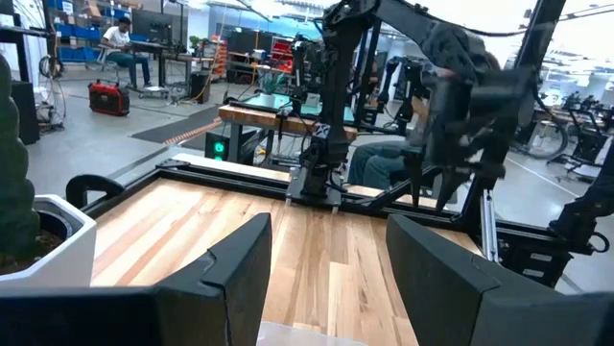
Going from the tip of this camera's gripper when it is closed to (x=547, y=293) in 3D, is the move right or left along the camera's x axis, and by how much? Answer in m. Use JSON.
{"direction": "right", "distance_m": 0.034}

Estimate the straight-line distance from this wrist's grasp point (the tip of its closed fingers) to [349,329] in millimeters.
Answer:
340

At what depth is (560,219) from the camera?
2.281 feet

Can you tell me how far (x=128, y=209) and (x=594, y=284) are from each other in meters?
2.843

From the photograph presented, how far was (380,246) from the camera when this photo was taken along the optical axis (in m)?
0.592

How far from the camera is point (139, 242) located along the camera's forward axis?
0.491 meters

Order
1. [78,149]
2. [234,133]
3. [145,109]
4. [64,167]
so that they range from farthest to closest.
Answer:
[145,109], [78,149], [64,167], [234,133]

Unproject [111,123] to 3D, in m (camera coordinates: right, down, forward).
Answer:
(-2.378, -0.627, 3.712)

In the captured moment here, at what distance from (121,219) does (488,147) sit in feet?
2.338

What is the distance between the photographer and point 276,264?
49.6cm

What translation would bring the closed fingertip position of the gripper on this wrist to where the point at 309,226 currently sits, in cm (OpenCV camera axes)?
(-1.0, 8.2, 51.3)

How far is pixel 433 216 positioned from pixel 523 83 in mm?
370

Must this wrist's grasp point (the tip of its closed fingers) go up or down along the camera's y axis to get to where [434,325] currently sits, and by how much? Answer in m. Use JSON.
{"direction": "down", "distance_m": 0.017}

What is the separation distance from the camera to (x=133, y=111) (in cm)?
436.1

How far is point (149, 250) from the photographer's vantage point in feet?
1.565

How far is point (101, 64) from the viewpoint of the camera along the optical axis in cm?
487.5

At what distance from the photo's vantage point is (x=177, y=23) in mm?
4650

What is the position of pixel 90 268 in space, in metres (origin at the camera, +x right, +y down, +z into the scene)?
(-0.208, 0.088, 0.293)

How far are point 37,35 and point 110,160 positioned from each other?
198.4cm

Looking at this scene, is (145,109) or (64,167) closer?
(64,167)

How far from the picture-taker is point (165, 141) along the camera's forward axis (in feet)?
11.101

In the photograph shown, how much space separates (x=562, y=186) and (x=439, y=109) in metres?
4.237

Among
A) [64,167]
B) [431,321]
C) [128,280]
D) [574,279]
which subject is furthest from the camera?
[64,167]

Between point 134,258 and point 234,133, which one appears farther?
point 234,133

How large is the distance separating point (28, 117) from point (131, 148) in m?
0.876

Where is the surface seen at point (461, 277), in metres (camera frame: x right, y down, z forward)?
(0.032, 0.021, 0.064)

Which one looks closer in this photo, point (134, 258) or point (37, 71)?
point (134, 258)
